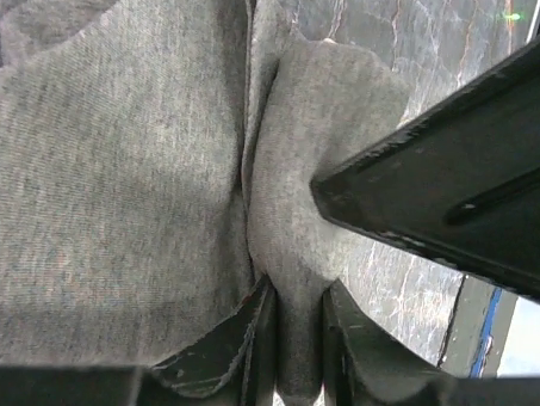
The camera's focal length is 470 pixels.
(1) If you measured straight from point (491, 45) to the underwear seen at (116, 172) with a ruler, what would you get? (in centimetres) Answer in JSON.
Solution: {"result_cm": 23.0}
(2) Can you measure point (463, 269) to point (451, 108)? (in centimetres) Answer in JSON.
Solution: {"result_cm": 3.6}
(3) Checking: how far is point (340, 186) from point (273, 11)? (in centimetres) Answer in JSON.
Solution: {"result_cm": 5.5}
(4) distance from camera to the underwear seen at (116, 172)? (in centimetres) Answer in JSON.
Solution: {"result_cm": 11.1}
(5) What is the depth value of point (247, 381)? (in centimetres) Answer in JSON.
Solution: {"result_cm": 7.2}
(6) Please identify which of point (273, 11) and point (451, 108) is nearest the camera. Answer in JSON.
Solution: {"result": "point (451, 108)"}
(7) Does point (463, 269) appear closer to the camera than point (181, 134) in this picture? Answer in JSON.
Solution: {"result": true}
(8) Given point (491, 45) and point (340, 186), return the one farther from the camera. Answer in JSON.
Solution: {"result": "point (491, 45)"}
